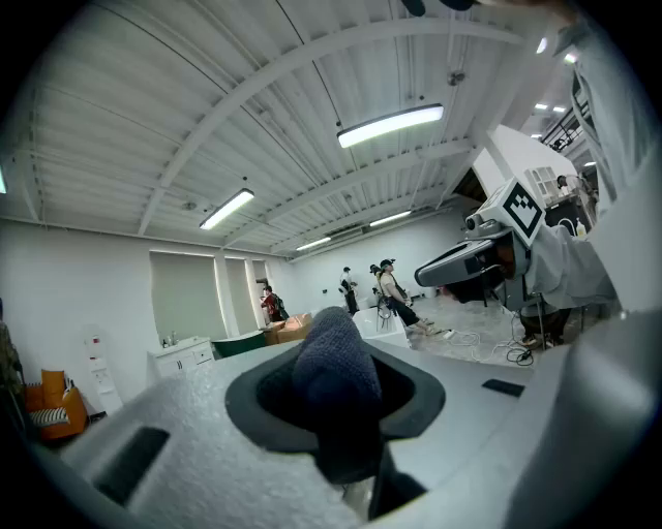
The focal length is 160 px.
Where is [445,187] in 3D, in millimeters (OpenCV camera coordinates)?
(2909, -1919, 3169)

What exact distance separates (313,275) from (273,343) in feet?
8.799

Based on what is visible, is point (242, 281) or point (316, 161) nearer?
point (316, 161)

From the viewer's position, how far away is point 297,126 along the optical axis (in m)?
1.312

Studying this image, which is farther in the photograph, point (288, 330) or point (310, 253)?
point (310, 253)

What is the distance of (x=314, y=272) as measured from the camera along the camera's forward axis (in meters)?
5.458

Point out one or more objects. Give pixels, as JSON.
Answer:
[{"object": "cloth", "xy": [336, 381]}]

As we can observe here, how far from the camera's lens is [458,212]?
4052 mm

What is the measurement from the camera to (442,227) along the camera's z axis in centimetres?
423.8

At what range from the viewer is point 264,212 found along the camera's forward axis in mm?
2834

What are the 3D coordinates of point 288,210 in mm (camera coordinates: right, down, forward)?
(-760, -975, 2716)

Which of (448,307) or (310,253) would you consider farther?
(310,253)

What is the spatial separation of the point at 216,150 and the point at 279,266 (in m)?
4.309

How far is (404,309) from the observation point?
87.16 inches

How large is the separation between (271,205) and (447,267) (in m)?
3.005

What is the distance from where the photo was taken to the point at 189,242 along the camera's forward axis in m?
2.497

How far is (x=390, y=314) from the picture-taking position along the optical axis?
7.755 ft

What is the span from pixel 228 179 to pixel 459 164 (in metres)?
3.968
